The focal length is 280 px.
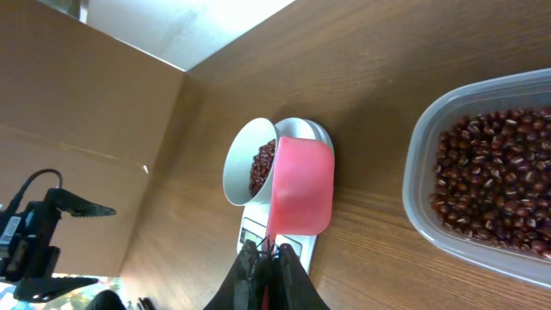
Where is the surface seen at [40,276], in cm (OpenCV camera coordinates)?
(-30.8, 16.2, 36.7)

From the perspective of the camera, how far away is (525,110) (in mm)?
183

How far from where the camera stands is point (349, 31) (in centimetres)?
42.3

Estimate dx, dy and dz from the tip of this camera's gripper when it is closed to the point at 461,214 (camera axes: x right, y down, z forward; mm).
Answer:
(131, 7, 98)

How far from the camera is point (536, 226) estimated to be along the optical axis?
17.0cm

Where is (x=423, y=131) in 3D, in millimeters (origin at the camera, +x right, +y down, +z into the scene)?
(112, -17, 209)

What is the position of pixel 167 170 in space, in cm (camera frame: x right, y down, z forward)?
(-34.3, 5.3, 90.6)

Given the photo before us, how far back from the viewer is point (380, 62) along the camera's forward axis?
0.359 m

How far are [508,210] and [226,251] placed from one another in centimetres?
41.9

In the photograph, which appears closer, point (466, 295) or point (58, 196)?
point (466, 295)

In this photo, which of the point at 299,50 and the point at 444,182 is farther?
the point at 299,50

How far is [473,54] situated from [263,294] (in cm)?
31.4

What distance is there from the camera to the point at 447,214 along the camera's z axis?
0.197m

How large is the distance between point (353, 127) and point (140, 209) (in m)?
0.904

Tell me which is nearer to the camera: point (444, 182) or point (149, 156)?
point (444, 182)

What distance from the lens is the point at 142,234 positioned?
91.0 centimetres

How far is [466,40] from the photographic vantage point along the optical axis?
0.280 m

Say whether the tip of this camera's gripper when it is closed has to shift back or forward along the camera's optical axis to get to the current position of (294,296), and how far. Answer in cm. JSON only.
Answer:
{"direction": "back", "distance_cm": 3.5}

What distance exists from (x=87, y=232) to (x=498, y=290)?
110.2 centimetres

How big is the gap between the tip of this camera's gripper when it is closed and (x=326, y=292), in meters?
0.258

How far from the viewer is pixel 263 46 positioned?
0.644 metres

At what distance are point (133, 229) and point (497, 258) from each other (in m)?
1.086

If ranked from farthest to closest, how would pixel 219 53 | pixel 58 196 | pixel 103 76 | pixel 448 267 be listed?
1. pixel 103 76
2. pixel 219 53
3. pixel 58 196
4. pixel 448 267

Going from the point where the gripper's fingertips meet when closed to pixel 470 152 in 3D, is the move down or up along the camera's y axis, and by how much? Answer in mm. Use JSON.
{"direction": "up", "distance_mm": 36}

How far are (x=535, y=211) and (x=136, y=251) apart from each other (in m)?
0.995

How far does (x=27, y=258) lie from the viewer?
0.357 meters

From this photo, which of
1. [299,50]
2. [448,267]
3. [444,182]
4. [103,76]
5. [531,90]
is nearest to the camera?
[531,90]
